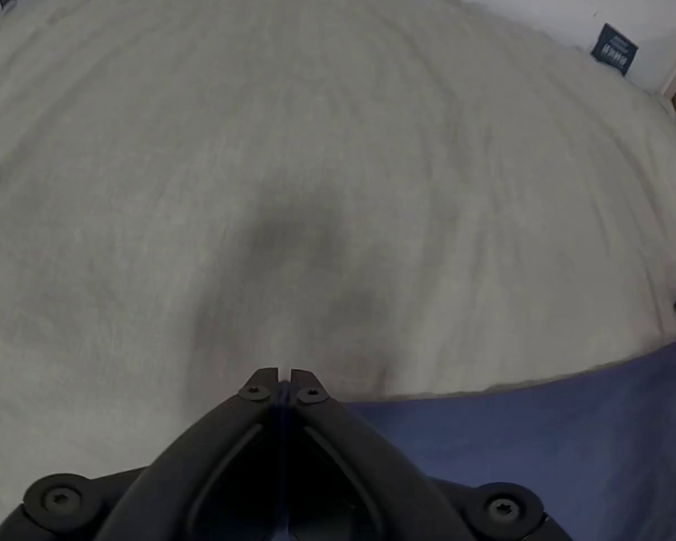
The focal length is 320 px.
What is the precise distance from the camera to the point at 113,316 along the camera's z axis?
4.96 inches

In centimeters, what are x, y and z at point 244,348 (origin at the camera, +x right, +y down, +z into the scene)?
(-4.0, 3.5, 13.4)

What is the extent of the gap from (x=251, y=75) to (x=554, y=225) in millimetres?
260

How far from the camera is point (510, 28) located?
453mm

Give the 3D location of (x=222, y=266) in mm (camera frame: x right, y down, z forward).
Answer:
(-56, -1, 147)

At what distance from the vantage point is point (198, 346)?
0.130m

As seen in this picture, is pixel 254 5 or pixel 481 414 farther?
pixel 254 5

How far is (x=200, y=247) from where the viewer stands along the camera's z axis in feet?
0.487

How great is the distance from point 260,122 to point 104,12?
15.11 inches

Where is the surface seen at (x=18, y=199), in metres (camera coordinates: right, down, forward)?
(-0.209, -0.040, 0.133)

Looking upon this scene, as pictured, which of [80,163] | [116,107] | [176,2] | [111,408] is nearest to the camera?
[111,408]

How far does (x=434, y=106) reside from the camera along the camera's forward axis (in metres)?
0.232

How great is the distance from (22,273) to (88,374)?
7.7cm

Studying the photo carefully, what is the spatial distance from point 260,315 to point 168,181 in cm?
9.6

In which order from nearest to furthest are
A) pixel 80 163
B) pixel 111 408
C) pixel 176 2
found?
pixel 111 408 < pixel 80 163 < pixel 176 2

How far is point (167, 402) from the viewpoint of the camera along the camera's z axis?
0.118 m

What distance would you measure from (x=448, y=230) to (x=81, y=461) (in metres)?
0.225

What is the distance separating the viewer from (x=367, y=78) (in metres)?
0.233

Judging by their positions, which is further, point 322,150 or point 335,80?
point 335,80

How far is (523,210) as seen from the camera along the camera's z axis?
0.200 meters

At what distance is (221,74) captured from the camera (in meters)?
0.209

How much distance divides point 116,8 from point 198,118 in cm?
35.6

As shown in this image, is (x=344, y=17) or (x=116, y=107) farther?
(x=344, y=17)
